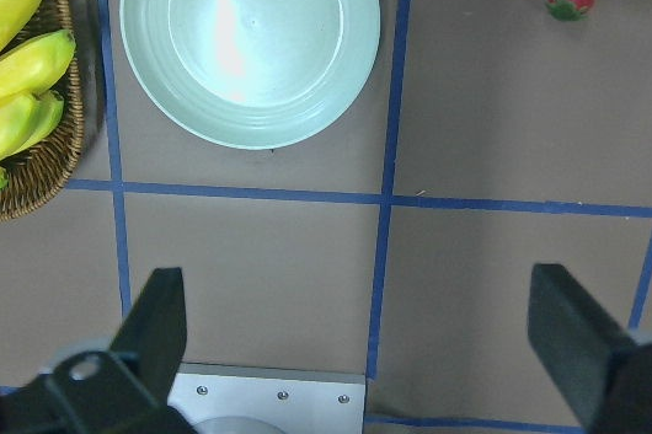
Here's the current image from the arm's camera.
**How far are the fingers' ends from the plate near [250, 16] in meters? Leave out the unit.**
0.325

